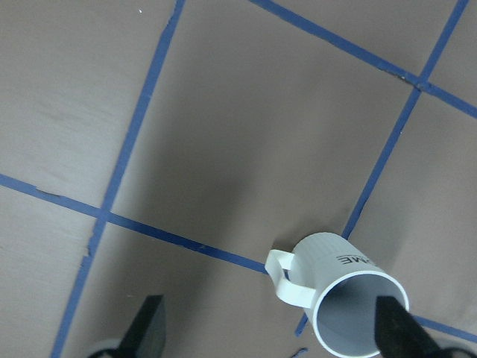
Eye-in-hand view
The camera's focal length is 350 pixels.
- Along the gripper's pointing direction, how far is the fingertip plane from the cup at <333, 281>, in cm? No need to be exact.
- 11 cm from the fingertips.
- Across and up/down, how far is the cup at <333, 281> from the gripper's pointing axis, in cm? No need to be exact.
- Shift 6 cm to the right and 4 cm down.
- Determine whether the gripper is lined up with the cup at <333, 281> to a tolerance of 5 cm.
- no
